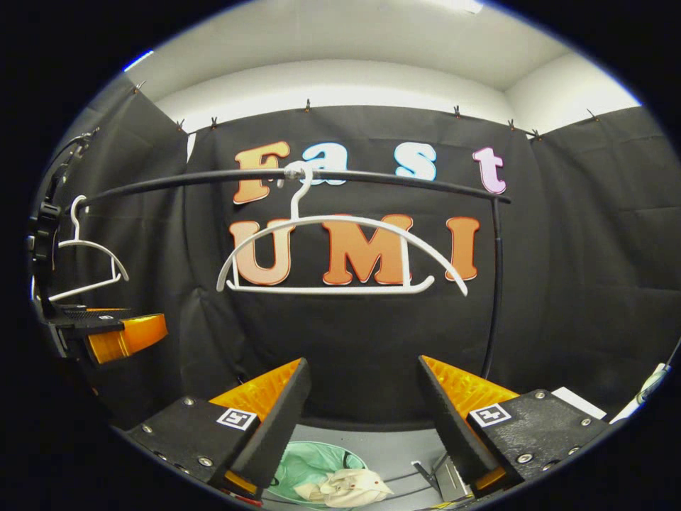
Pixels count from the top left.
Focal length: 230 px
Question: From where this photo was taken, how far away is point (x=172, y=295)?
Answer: Estimated at 32.9 inches.

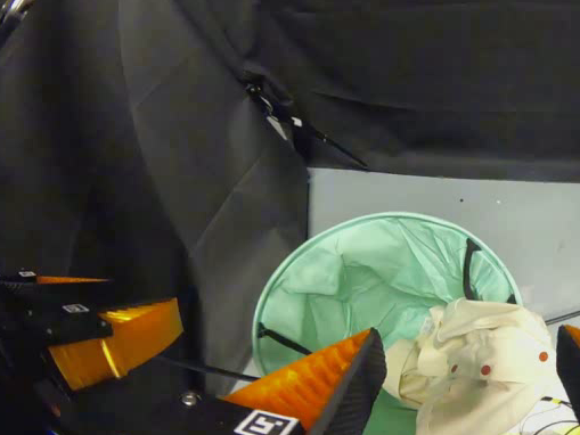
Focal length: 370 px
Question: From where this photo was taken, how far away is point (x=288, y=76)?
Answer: Estimated at 35.4 inches.

